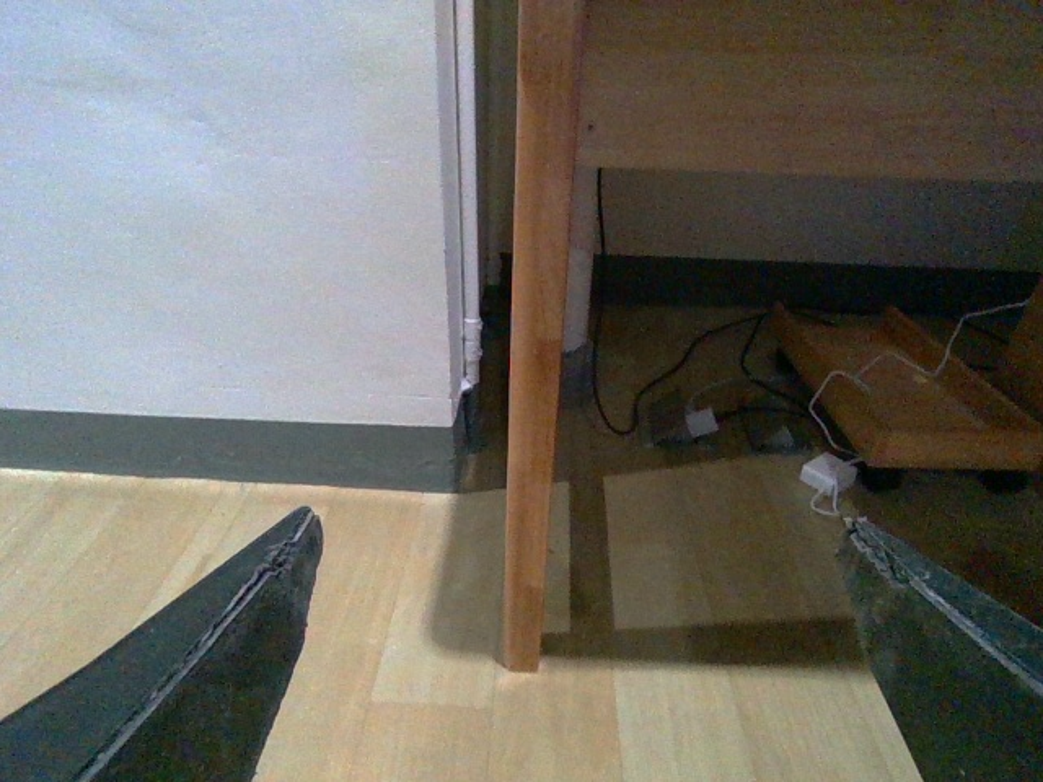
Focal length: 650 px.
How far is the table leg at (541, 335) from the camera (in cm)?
46.2
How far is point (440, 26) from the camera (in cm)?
62.4
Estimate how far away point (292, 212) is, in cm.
69.3
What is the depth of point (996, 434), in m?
0.871
